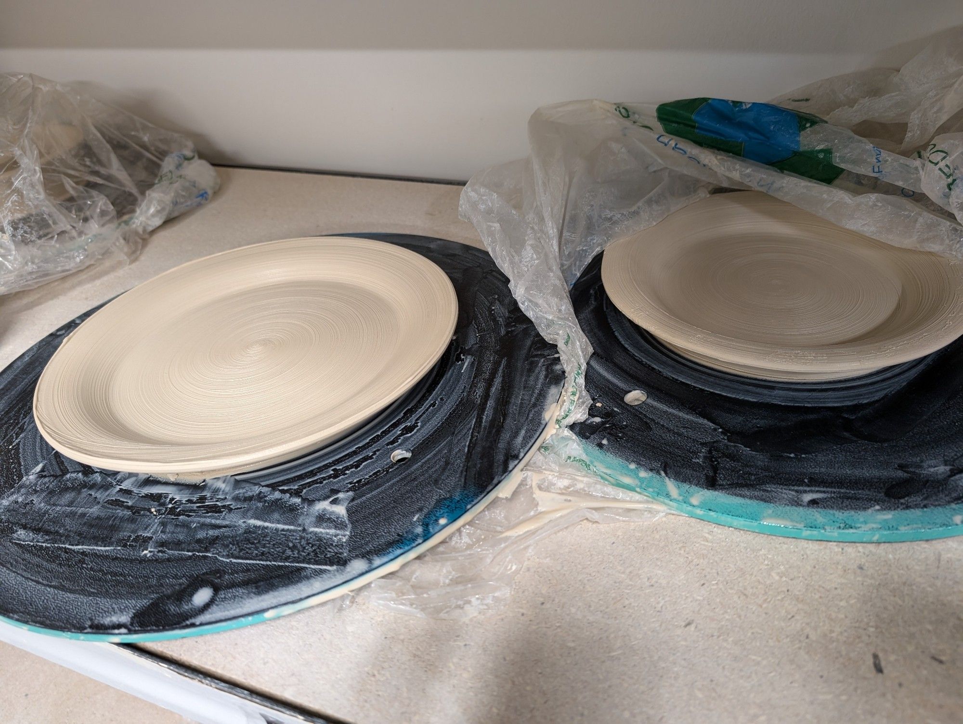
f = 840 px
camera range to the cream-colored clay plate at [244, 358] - 41.9 cm
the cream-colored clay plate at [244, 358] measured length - 21.5 cm
